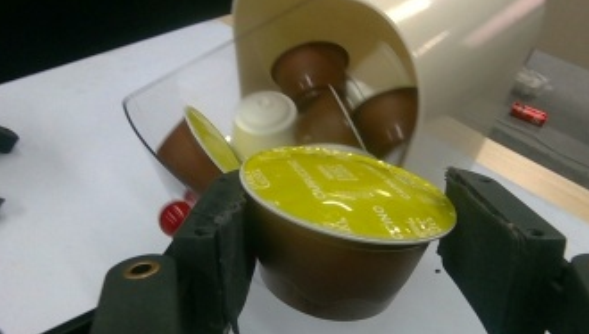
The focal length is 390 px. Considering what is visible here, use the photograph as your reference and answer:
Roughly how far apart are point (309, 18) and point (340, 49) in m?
0.029

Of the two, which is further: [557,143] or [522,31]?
[557,143]

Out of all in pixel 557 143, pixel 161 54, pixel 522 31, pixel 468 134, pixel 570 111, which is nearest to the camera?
pixel 522 31

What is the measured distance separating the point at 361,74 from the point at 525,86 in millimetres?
2080

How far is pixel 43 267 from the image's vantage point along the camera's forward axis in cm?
30.0

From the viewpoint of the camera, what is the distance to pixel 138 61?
20.38 inches

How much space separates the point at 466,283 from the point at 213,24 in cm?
60.3

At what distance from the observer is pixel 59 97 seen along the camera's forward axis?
45.4cm

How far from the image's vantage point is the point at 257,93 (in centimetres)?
24.0

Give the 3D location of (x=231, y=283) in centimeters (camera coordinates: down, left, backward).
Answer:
(2.3, 1.2, -7.6)

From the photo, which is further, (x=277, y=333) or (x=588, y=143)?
(x=588, y=143)

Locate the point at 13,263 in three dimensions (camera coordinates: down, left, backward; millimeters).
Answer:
(73, 211, -301)

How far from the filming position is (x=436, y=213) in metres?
0.088

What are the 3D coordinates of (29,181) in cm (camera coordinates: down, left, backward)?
(1.3, 23.9, -36.1)

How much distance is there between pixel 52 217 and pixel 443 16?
33.3cm

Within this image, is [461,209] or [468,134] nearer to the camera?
[461,209]

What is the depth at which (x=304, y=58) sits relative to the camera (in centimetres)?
23.7

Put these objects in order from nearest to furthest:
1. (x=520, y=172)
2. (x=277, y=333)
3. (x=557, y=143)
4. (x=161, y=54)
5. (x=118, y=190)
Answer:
(x=277, y=333) < (x=118, y=190) < (x=520, y=172) < (x=161, y=54) < (x=557, y=143)

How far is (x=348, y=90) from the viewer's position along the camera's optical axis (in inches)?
9.27

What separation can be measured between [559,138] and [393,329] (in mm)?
1795

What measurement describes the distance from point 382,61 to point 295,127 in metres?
0.069

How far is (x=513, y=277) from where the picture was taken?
69 mm

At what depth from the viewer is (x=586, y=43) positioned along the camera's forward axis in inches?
60.93
